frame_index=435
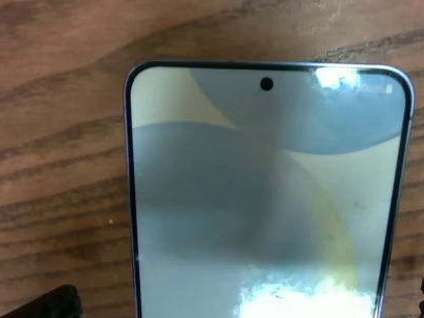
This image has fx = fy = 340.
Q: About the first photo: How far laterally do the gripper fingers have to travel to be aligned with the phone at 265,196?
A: 7 mm to the right
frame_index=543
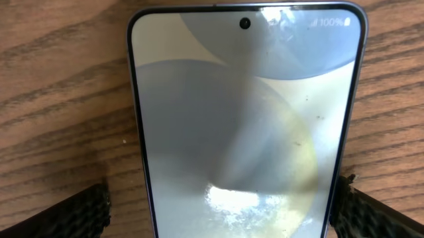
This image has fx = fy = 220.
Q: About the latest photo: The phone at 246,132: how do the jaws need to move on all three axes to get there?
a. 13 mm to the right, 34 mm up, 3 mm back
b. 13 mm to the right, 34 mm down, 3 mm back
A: a. 13 mm to the right, 34 mm up, 3 mm back
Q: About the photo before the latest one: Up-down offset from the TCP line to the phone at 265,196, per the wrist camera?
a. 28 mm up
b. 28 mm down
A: a. 28 mm up
